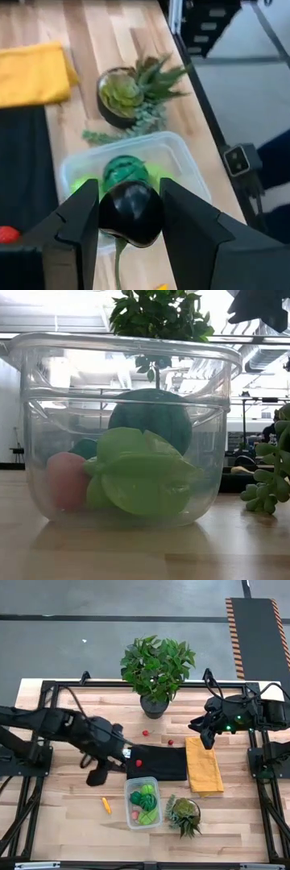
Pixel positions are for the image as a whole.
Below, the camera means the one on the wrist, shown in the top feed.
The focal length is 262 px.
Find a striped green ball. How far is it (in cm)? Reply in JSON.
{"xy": [124, 171], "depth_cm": 32.7}
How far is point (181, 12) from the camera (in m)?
0.565
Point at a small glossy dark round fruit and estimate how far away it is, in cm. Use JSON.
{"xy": [131, 213], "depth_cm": 9.1}
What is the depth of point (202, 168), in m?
0.445
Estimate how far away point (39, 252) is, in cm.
3.5
